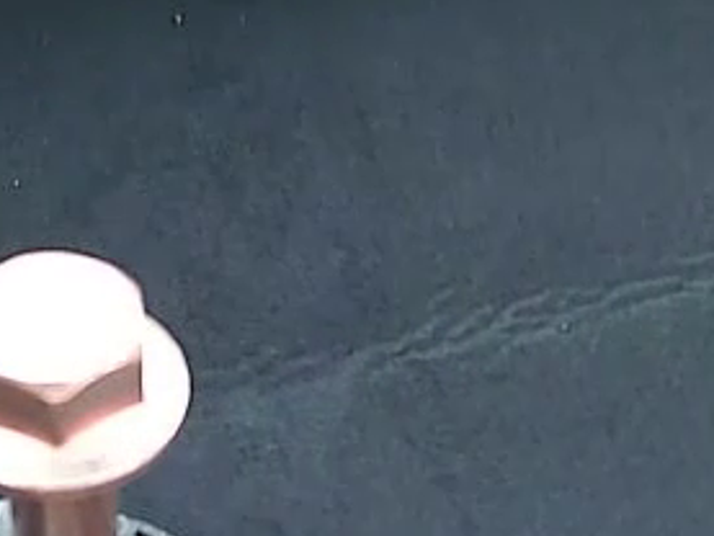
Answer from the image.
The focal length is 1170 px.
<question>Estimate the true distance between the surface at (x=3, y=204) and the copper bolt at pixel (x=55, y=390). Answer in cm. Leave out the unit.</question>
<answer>31.2</answer>
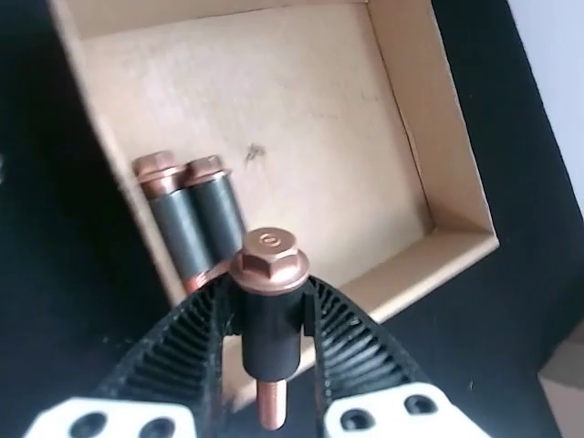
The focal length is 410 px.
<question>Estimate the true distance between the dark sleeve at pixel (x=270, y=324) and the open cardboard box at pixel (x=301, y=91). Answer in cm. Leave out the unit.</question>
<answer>13.1</answer>
